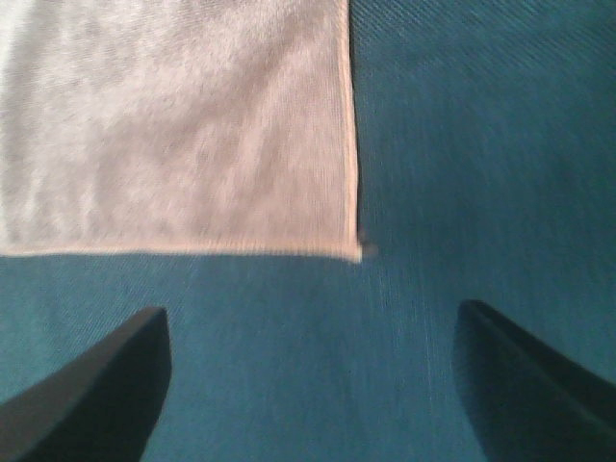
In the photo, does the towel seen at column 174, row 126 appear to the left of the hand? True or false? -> true
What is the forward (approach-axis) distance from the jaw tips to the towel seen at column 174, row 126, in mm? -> Close to 141 millimetres.
